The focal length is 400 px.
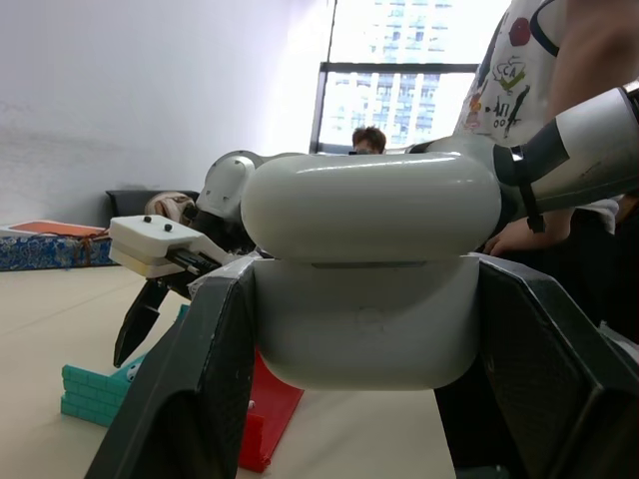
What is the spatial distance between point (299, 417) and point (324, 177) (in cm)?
26.5

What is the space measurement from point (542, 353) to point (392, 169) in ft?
0.136

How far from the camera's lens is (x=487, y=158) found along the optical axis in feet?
0.940

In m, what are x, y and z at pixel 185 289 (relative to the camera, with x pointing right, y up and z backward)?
(-0.100, -0.037, -0.301)

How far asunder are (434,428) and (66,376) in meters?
0.271

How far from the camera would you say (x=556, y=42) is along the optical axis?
0.629 meters

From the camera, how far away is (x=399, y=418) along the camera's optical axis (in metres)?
0.311

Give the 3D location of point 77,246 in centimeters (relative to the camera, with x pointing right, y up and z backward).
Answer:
(-37.5, -0.9, -61.5)

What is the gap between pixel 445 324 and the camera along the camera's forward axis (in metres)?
0.083

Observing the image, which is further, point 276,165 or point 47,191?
point 47,191

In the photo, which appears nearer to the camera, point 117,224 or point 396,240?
point 396,240

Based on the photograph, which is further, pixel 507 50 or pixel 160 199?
pixel 160 199

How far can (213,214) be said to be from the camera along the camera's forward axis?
1.099 feet

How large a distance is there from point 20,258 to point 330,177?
0.650 metres

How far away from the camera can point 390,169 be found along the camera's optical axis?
7.6cm

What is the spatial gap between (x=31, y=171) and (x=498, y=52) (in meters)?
1.014

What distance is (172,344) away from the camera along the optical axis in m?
0.064

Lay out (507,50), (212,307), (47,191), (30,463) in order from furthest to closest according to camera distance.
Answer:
(47,191)
(507,50)
(30,463)
(212,307)

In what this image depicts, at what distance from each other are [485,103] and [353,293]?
817 mm

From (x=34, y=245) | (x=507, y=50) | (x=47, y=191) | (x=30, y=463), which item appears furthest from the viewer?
(x=47, y=191)

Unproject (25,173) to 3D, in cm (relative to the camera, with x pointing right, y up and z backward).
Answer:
(-63.2, 14.9, -84.8)

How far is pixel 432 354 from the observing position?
8.2 centimetres

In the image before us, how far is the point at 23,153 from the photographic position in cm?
84.3
